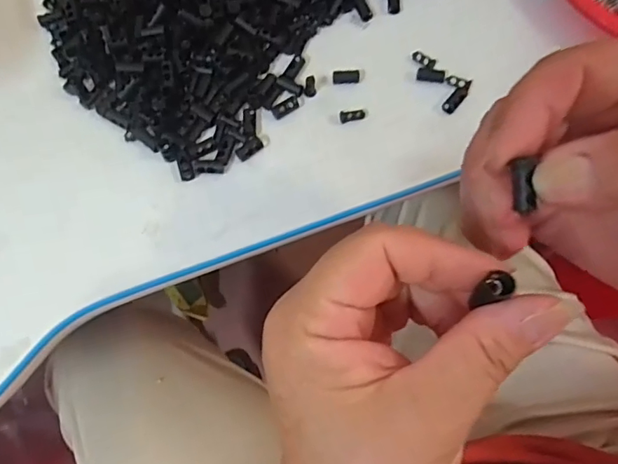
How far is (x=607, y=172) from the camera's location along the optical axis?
0.14m

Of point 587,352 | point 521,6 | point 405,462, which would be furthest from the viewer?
point 587,352

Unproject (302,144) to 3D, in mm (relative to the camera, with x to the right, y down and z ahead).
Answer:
(-5, -58, 321)

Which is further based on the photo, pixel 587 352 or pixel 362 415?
pixel 587 352

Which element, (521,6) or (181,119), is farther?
(521,6)

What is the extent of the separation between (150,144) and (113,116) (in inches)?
1.36

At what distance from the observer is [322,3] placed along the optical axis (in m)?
0.34

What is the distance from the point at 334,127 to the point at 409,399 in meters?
0.22

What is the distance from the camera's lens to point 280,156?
318 millimetres

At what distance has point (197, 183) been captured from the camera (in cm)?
30.8

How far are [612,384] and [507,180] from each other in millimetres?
356

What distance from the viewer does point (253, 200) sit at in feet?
1.01

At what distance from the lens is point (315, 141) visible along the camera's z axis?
1.057 feet

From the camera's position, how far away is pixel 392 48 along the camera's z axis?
34.6cm

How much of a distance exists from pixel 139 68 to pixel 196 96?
41 millimetres

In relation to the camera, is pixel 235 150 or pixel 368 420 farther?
pixel 235 150

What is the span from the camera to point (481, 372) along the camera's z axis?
0.466 ft

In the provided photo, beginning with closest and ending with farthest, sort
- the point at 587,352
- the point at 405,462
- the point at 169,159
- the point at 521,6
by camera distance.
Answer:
the point at 405,462
the point at 169,159
the point at 521,6
the point at 587,352

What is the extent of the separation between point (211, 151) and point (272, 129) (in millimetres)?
44

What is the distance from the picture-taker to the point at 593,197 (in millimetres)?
141

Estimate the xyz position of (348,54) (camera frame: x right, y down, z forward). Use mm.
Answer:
(27, -125, 343)

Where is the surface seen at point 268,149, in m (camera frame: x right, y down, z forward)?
(-0.027, -0.054, 0.319)

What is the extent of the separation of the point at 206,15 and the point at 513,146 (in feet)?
0.84
